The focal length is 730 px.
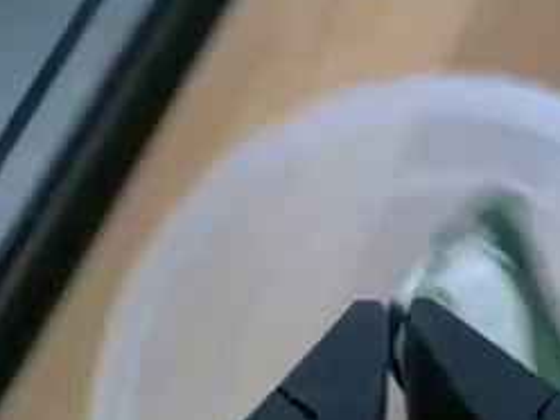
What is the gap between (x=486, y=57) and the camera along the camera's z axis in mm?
227

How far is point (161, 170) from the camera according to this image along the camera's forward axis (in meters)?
0.27

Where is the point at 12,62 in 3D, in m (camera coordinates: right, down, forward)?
(-0.666, -0.370, 1.866)

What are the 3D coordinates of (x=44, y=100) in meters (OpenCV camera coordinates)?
(-0.550, -0.257, 1.747)

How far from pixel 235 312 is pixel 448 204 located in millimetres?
45

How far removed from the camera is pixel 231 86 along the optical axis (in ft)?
0.89

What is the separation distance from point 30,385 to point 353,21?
6.56 inches

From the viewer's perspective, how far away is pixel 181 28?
0.28m

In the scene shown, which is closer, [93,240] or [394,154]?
[394,154]

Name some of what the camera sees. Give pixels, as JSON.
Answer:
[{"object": "blurred sachet", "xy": [515, 287]}]

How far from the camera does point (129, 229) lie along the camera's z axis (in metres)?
0.26

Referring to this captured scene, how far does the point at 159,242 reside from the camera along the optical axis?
135 mm

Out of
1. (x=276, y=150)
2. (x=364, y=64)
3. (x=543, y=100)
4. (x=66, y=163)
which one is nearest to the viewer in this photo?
(x=543, y=100)

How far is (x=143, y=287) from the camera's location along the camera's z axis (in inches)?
5.22

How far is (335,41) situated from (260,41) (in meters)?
0.03

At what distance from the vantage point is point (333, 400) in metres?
0.07

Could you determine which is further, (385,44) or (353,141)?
(385,44)

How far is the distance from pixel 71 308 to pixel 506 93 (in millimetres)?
181
